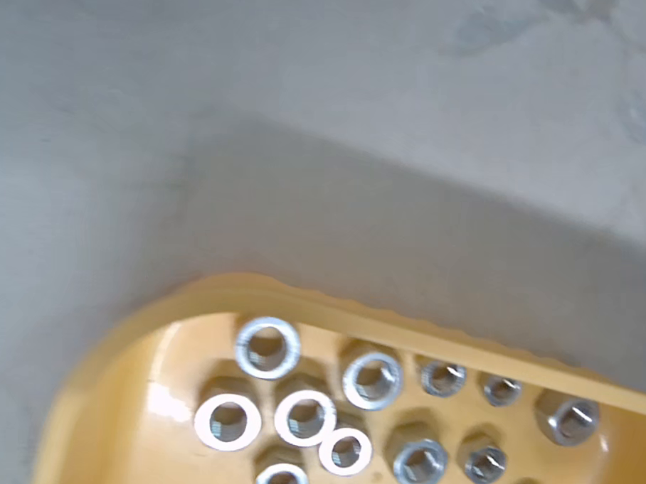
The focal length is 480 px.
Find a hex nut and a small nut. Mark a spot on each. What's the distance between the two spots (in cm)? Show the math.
Hex nut: pixel (226, 421), depth ≈ 19.0 cm
Small nut: pixel (415, 447), depth ≈ 19.7 cm
Gap in the image plane ≈ 7.7 cm
Depth gap = 19.7 − 19.0 = 0.7 cm
Straight-line distance = √(gap in the image plane² + depth gap²) = √(7.7² + 0.7²) = 7.7 cm
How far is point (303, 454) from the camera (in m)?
0.203
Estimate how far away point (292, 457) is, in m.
0.197
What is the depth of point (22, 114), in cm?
15.3
